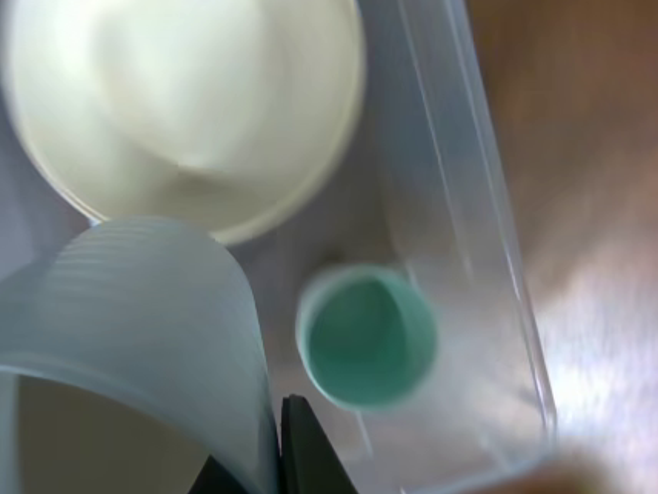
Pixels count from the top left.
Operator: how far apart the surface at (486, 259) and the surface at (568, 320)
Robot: 8.7 centimetres
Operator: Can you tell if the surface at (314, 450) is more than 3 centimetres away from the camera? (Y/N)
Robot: Y
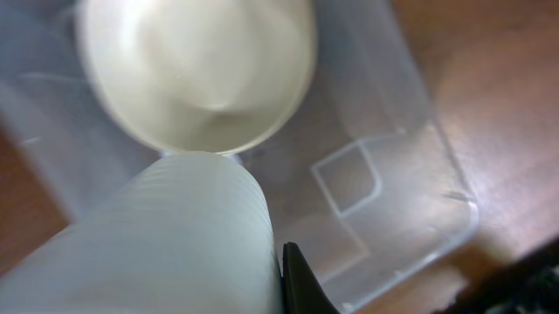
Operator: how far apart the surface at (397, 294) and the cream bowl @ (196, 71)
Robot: 38.9 centimetres
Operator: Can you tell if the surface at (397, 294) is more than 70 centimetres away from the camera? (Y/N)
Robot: N
